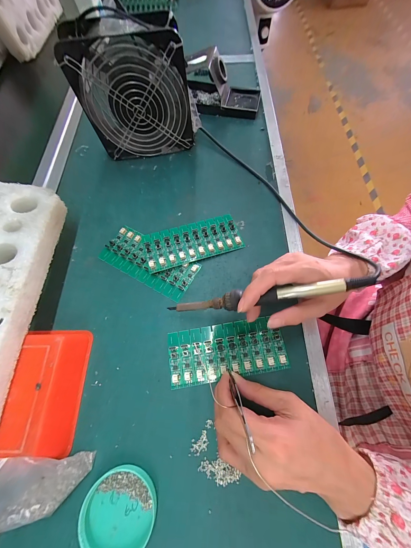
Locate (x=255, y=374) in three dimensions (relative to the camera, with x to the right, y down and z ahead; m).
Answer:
(0.060, 0.118, 0.237)

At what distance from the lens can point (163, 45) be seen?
25.4 cm

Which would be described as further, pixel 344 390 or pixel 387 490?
pixel 344 390

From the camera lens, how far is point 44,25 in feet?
1.79

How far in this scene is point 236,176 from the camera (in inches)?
13.88

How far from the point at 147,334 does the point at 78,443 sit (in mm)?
127

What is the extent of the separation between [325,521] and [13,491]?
259mm

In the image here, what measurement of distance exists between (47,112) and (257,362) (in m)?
0.80

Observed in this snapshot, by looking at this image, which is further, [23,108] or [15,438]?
[23,108]

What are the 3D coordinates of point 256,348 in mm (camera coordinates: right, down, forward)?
(63, 91, 248)

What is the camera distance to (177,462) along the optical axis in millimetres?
212

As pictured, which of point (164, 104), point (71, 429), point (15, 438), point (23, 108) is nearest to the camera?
point (15, 438)

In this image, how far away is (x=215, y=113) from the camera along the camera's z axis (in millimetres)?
410

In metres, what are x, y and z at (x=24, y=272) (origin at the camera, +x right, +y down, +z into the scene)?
(-0.192, -0.001, 0.232)

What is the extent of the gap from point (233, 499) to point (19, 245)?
13.67 inches

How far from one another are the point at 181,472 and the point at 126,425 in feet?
0.24

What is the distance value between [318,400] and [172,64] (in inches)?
17.47

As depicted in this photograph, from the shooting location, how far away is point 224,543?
0.615 ft

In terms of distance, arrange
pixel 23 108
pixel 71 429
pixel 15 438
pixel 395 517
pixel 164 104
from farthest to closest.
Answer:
pixel 23 108 > pixel 164 104 > pixel 71 429 > pixel 15 438 > pixel 395 517

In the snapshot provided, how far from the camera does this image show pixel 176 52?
260mm

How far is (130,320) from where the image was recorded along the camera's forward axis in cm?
27.2

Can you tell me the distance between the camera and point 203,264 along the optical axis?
295mm
